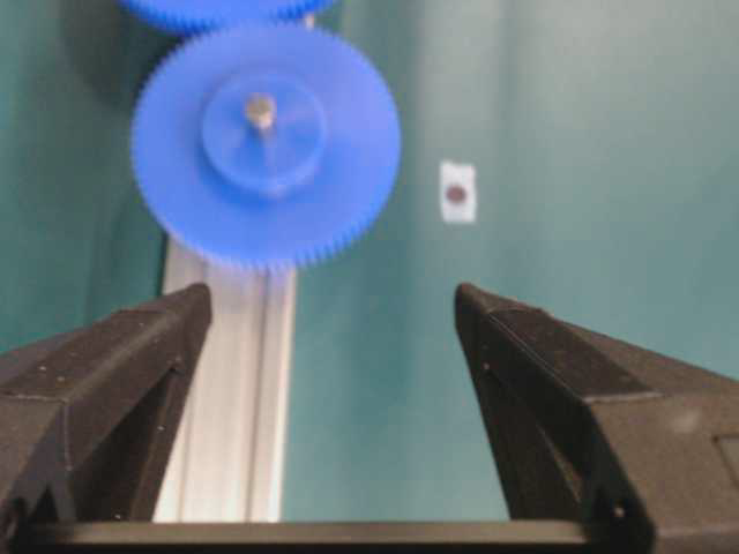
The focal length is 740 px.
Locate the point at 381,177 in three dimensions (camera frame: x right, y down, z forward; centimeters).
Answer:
(1.1, -4.3, 33.1)

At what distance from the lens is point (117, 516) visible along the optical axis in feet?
0.40

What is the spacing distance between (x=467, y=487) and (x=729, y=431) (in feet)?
0.88

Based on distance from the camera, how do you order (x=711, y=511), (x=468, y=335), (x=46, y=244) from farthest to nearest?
(x=46, y=244) > (x=468, y=335) > (x=711, y=511)

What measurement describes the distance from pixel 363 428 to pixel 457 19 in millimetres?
231

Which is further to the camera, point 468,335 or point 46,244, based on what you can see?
point 46,244

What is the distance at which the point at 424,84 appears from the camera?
1.307 ft

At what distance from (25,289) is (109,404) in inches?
11.32

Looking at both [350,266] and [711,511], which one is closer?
[711,511]

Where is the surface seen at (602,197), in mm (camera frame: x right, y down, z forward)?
(129, -39, 384)

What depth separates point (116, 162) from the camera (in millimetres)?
385

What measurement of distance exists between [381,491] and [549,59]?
0.25 m

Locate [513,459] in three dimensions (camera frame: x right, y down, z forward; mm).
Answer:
(28, 34, 132)

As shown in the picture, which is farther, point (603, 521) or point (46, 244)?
point (46, 244)

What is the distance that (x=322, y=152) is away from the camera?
0.33 m

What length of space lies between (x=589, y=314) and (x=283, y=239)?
0.16m

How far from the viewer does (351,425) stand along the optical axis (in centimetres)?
35.3

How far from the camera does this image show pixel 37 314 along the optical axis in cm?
36.1

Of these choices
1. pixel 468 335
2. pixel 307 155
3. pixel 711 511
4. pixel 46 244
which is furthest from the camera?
pixel 46 244

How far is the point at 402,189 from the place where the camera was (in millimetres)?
383

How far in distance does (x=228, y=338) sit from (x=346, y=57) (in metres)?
0.14

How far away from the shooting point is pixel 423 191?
15.06 inches

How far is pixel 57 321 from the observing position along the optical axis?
1.182 ft
